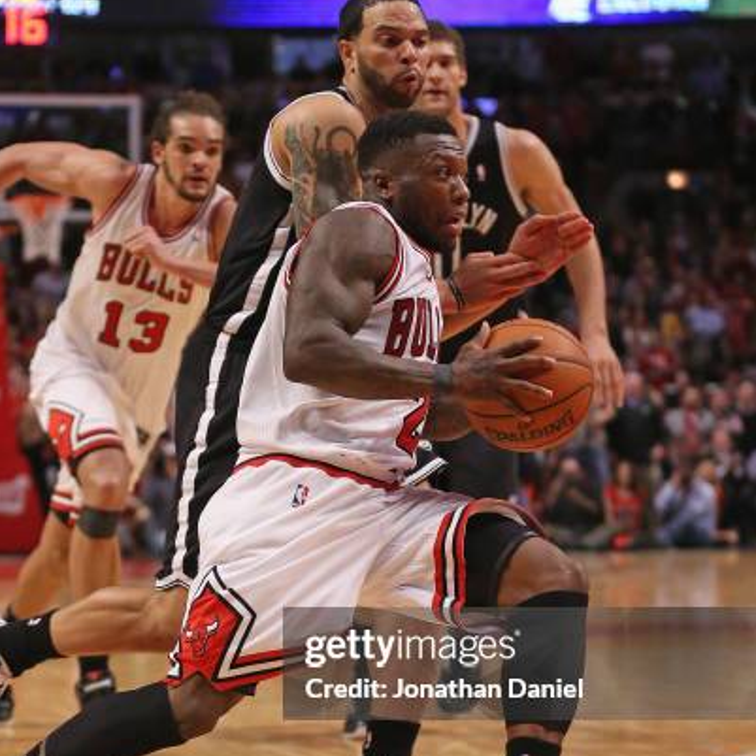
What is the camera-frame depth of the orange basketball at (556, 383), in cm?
452.0
